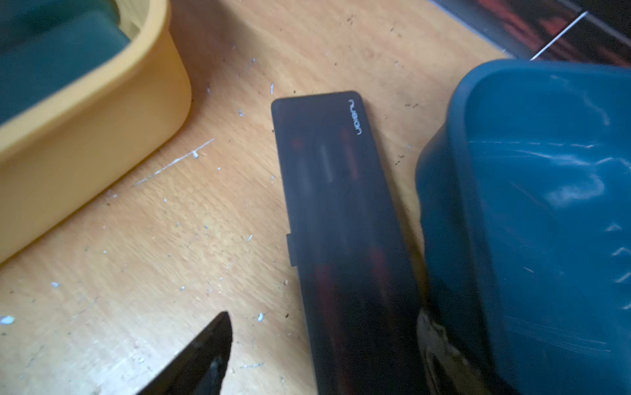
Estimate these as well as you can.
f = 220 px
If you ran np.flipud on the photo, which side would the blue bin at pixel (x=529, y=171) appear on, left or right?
right
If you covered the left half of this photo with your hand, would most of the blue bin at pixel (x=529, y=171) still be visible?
yes
